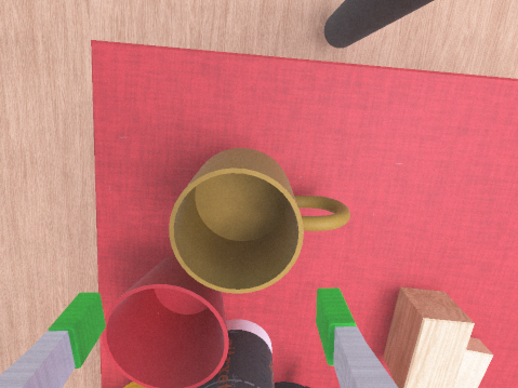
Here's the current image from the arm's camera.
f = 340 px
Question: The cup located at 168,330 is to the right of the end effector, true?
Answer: no

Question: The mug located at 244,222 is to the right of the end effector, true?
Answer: yes

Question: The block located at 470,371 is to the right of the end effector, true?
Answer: yes

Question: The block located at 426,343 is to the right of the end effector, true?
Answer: yes

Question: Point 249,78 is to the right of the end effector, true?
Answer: yes

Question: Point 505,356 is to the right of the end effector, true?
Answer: yes

